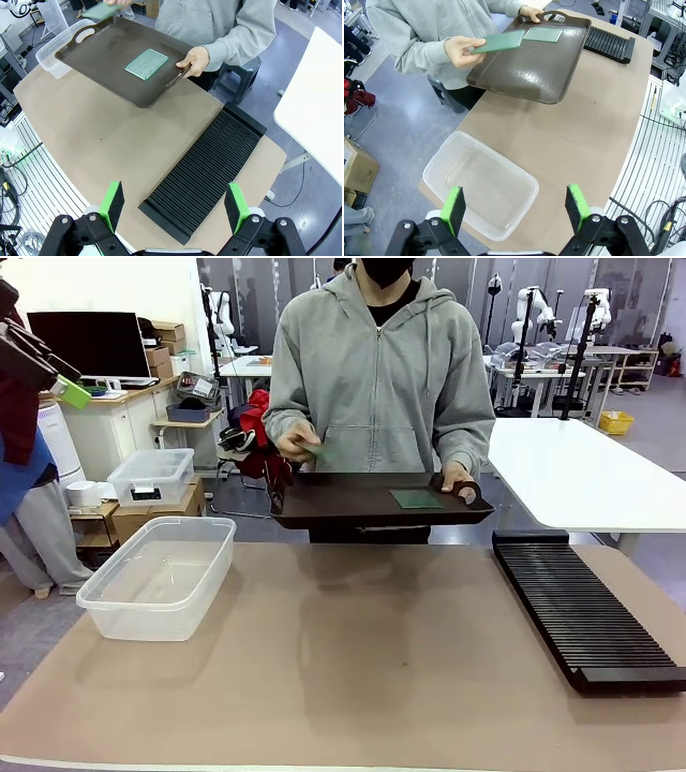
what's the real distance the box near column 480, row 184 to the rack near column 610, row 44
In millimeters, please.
about 832 mm
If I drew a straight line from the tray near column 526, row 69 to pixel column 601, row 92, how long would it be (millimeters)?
about 334 mm
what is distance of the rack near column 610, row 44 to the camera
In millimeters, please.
about 777 mm
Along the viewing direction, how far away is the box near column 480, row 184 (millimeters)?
about 610 mm
